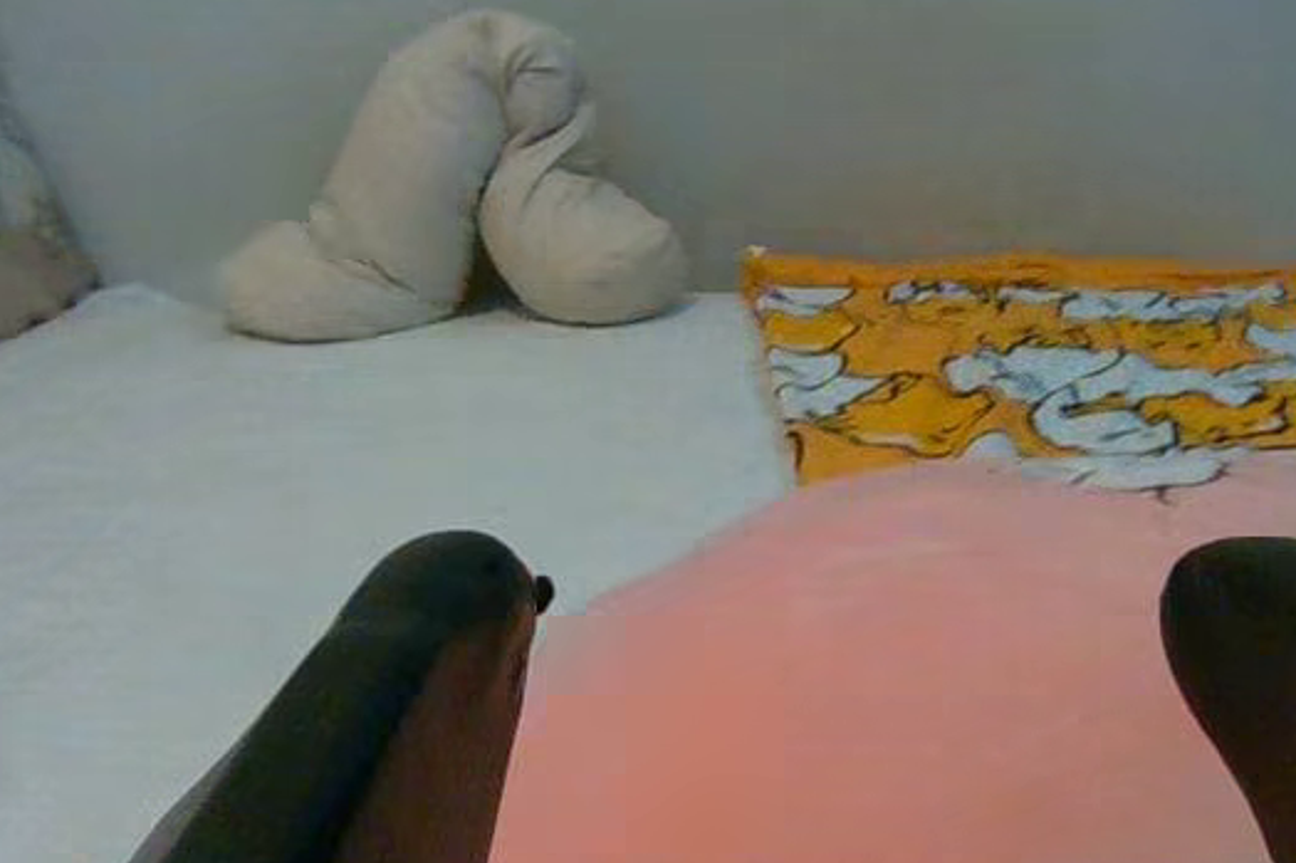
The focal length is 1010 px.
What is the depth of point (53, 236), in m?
1.11
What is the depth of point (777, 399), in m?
0.78
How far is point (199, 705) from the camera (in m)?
0.44
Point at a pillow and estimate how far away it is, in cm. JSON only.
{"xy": [38, 268], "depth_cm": 107.5}
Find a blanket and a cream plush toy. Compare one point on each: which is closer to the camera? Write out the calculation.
Blanket: pixel (1121, 374), depth ≈ 80.3 cm
Cream plush toy: pixel (478, 114), depth ≈ 96.0 cm
Depths: 80.3 < 96.0
Closer to the camera: blanket
